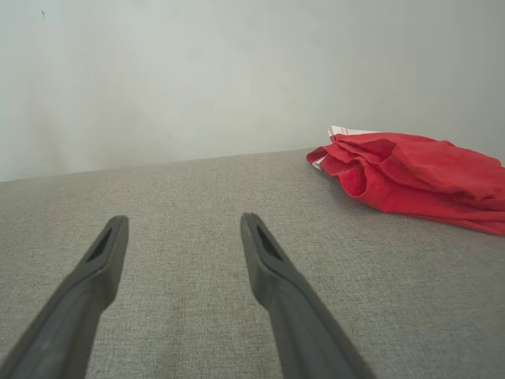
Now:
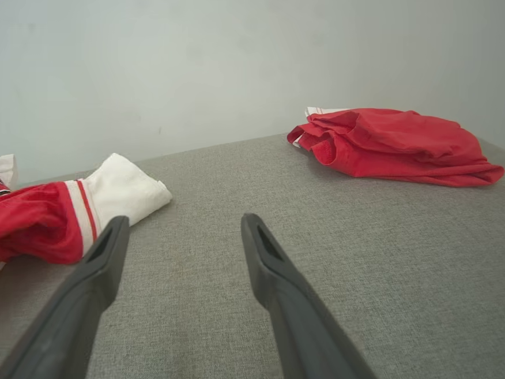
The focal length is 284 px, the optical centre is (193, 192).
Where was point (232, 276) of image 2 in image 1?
[241, 323]
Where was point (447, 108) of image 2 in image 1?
[473, 135]
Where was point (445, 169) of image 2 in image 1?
[486, 214]
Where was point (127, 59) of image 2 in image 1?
[141, 56]
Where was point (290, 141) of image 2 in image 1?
[310, 161]
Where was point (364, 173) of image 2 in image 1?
[394, 209]
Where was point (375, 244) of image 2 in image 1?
[407, 300]
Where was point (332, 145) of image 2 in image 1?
[362, 174]
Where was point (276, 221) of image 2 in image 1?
[294, 258]
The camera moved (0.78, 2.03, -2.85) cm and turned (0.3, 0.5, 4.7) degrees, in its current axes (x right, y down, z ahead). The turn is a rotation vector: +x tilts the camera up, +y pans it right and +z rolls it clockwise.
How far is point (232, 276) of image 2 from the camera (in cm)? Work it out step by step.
Same point in image 1: (241, 323)
Lens distortion: small
Corrected for the turn = (241, 323) rotated by (-0.3, -0.5, -4.7) degrees = (249, 320)
Disparity in y = 320 - 276 = 44 px
Pixels from centre = 320 - 192 = 128 px
Depth = (focal length · move down - pixels from centre · move ahead) / disparity = (284 · 2.03 - 128 · (-2.85)) / 44 = (576.52 - (-364.8)) / 44 = 941.32 / 44 = 21.4 cm
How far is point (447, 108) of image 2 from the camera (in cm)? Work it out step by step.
Same point in image 1: (473, 135)
Lens distortion: too large to triangulate
Depth ≈ 56.3 cm
